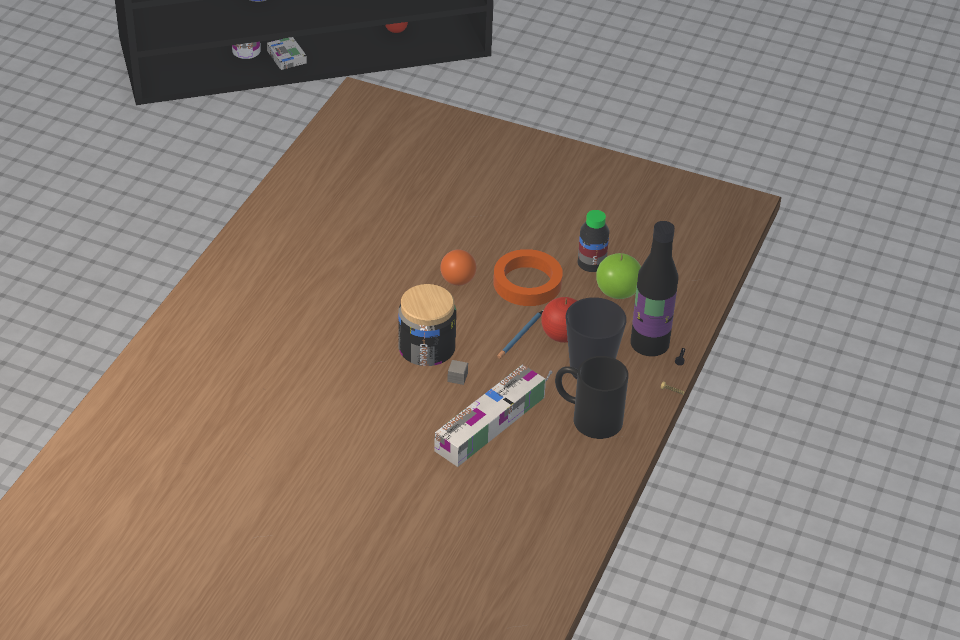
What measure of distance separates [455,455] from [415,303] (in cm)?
25.4

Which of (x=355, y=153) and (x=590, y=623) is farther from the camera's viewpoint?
(x=590, y=623)

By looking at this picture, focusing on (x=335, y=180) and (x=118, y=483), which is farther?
(x=335, y=180)

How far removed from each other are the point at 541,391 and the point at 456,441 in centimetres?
17.7

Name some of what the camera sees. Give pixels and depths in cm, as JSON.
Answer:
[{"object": "pen", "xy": [519, 335], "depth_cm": 290.3}]

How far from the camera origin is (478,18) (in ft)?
15.88

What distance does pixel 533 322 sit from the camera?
9.605ft

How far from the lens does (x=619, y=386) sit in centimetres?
270.0

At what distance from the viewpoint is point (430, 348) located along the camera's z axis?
2.83 metres

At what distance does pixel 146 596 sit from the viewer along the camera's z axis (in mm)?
2523

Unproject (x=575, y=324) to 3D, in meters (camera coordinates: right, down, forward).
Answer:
(0.142, 0.007, 2.835)

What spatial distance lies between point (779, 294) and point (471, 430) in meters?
1.66

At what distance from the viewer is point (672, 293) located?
281.2 cm

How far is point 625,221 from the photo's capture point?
312.1 centimetres

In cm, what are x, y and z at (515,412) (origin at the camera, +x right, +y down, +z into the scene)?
(5.2, 13.5, 276.6)

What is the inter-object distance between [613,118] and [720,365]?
0.88m

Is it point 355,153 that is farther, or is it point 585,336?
point 355,153

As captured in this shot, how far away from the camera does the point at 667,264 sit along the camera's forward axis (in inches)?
109.53
